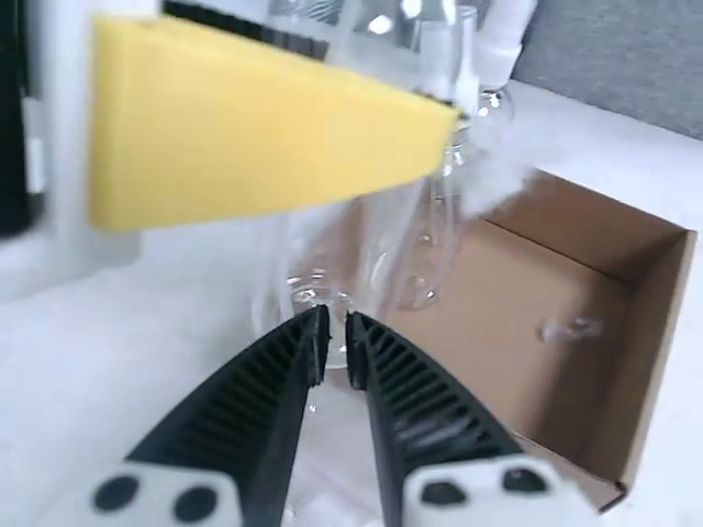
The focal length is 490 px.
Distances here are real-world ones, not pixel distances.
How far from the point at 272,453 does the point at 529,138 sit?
383 mm

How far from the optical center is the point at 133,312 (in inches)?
10.76

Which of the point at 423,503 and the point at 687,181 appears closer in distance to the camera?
the point at 423,503

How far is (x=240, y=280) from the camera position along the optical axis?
294 millimetres

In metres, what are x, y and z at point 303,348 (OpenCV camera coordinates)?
(-0.014, 0.020, 0.118)

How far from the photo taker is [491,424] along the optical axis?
94mm

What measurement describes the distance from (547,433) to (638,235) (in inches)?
4.67

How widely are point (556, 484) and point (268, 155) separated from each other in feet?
0.218

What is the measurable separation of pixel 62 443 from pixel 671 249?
0.315m

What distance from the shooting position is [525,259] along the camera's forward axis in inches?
12.33

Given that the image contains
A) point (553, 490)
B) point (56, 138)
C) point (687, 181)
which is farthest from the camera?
point (687, 181)

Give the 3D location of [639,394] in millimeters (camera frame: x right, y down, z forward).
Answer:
(115, 54, 205)

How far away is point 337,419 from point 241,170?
0.635 feet

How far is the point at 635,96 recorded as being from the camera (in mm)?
371

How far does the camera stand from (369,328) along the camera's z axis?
127 millimetres

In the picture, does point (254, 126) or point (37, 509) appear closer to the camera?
point (254, 126)

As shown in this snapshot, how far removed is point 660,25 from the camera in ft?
1.101

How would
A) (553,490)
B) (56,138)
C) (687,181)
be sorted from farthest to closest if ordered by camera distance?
1. (687,181)
2. (553,490)
3. (56,138)

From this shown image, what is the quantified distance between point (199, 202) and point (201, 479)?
0.042 meters

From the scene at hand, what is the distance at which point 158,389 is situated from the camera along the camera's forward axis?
24.5cm

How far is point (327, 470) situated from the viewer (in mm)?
224

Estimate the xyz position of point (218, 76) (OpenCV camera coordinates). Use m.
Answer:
(-0.018, -0.023, 0.061)

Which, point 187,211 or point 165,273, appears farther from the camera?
point 165,273
